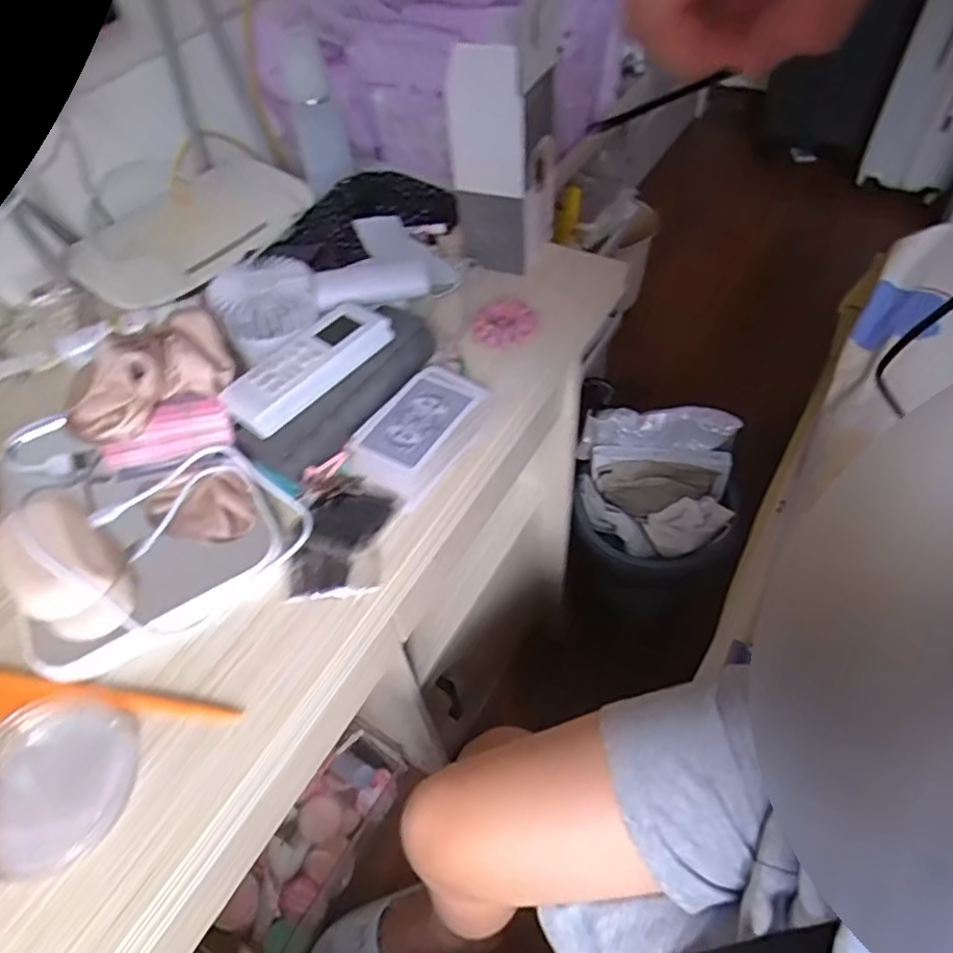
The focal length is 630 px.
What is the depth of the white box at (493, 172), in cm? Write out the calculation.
Edge pixels: (499, 45), (499, 272)
Actual size across the line of sight ≈ 19.0 cm
Size in pixels = 272 - 45 = 227 px
Depth = focal length × actual size / size in pixels = 630 × 19.0 / 227 = 52.7 cm
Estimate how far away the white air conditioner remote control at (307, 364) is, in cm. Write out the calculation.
Edge pixels: (236, 423), (377, 312)
Actual size across the line of sight ≈ 12.6 cm
Size in pixels = √((377 - 236)² + (423 - 312)²) = 179 px
Depth = focal length × actual size / size in pixels = 630 × 12.6 / 179 = 44.3 cm
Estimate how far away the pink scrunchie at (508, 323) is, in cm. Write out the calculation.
Edge pixels: (471, 323), (539, 323)
Actual size across the line of sight ≈ 5.6 cm
Size in pixels = 539 - 471 = 68 px
Depth = focal length × actual size / size in pixels = 630 × 5.6 / 68 = 51.9 cm
